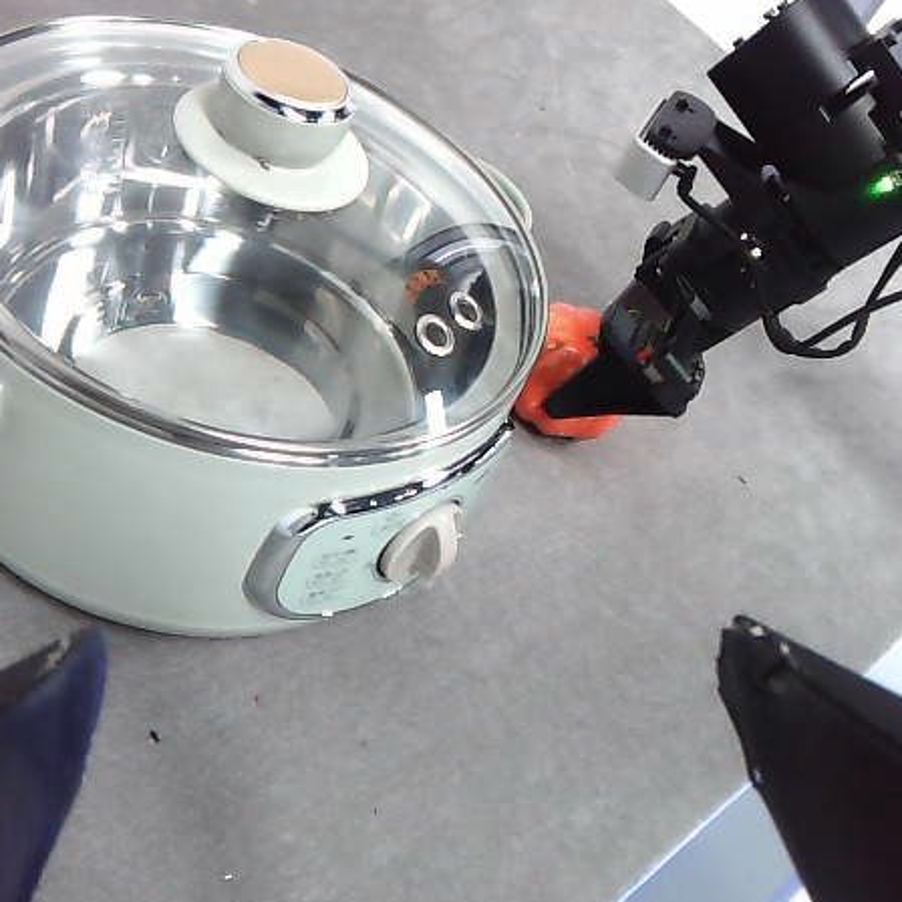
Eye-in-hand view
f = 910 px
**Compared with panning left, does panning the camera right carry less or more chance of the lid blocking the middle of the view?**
less

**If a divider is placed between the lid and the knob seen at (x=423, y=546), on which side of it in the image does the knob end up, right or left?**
right

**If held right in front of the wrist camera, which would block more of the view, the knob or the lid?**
the lid

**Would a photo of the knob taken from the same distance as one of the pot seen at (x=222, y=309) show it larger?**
no

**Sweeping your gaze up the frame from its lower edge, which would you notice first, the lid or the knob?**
the knob

